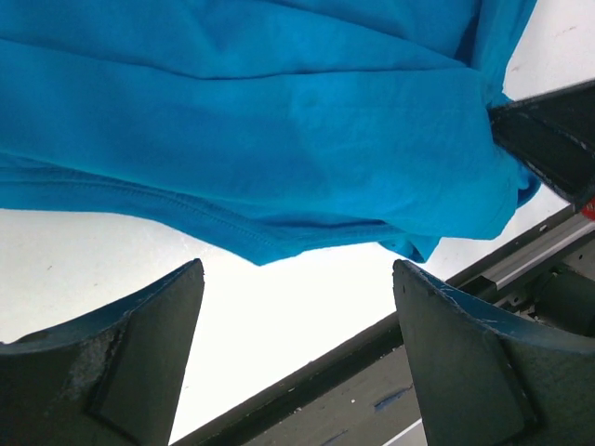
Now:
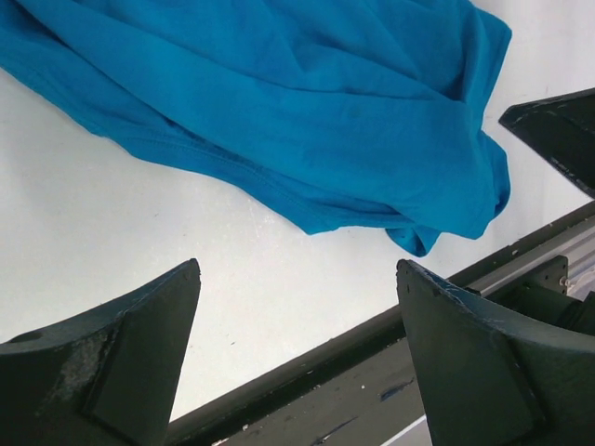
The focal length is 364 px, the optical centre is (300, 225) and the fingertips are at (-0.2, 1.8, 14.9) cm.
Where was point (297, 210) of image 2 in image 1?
[243, 238]
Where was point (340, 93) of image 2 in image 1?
[284, 75]
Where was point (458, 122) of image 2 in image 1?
[465, 97]
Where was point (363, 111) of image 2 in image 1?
[323, 96]
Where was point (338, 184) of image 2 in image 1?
[292, 204]
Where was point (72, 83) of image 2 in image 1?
out of view
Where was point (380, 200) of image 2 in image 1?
[355, 215]
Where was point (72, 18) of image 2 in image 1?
out of view
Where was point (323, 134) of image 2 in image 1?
[264, 137]
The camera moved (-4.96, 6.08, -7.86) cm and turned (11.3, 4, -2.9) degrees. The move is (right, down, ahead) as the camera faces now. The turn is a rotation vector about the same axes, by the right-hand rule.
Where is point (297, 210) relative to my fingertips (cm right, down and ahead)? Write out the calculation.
Same point in image 1: (243, 238)
Lens distortion: small
With the camera's turn undone = (243, 238) rotated by (-11.3, -4, 2.9) degrees = (212, 308)
Parallax in y = 308 − 210 = 98 px
Pixels from centre = 308 − 225 = 83 px
Depth = (focal length × move down − pixels from centre × move ahead) ÷ parallax = (364 × 6.08 − 83 × (-7.86)) ÷ 98 = (2213.12 − (-652.38)) ÷ 98 = 2865.5 ÷ 98 = 29.2 cm
Right of the camera = (x − centre x) × depth ÷ focal length = (297 − 300) × 29.2 ÷ 364 = -0.2 cm
Down from the camera = (y − centre y) × depth ÷ focal length = (210 − 225) × 29.2 ÷ 364 = -1.2 cm
From the fingertips = (right, down, depth) − fingertips = (-0.2, -1.2, 29.2) − (-0.2, 1.8, 14.9) = (0.0, -3.0, 14.3) cm
Between the fingers? no
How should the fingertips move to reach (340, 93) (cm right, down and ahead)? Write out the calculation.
Same point in image 1: (284, 75)
Lens distortion: small
With the camera's turn undone = (284, 75) rotated by (-11.3, -4, 2.9) degrees = (265, 152)
Parallax in x = 265 − 340 = -75 px
Pixels from centre = 265 − 300 = -35 px
Depth = (focal length × move right − pixels from centre × move ahead) ÷ parallax = (364 × (-4.96) − (-35) × (-7.86)) ÷ (-75) = (-1805.44 − 275.1) ÷ (-75) = -2080.54 ÷ (-75) = 27.7 cm
Right of the camera = (x − centre x) × depth ÷ focal length = (340 − 300) × 27.7 ÷ 364 = 3.0 cm
Down from the camera = (y − centre y) × depth ÷ focal length = (93 − 225) × 27.7 ÷ 364 = -10.0 cm
From the fingertips = (right, down, depth) − fingertips = (3.0, -10.0, 27.7) − (-0.2, 1.8, 14.9) = (3.2, -11.8, 12.8) cm
Between the fingers? no
